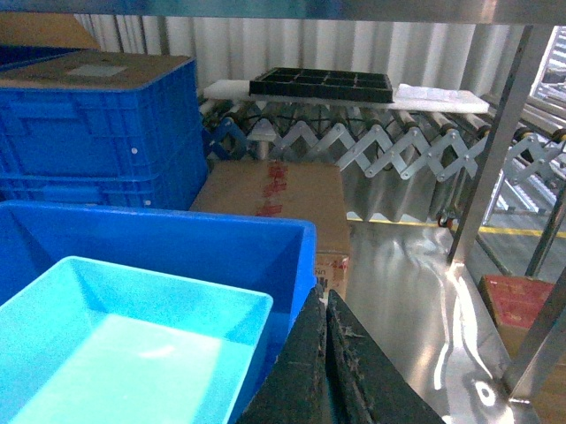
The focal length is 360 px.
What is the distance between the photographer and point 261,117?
107.6 cm

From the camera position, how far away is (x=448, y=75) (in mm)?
1458

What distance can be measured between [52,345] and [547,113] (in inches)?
60.09

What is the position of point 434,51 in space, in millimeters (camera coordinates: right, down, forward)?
(592, -684, 1415)

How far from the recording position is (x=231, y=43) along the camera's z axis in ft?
5.09

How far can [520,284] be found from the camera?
984mm

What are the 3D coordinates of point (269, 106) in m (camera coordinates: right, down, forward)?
(-0.061, -0.376, 1.160)

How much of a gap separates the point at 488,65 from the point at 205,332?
1.52 meters

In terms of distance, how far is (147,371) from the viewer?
468 mm

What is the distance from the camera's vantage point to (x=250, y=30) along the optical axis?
1.49 metres

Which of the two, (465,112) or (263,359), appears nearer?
(263,359)

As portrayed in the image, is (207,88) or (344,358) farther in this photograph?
(207,88)

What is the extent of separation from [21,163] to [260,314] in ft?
1.75

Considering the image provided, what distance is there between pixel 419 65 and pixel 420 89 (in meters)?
0.27

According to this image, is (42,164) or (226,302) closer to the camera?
(226,302)

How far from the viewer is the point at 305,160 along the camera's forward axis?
3.562ft

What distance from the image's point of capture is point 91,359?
1.580 ft
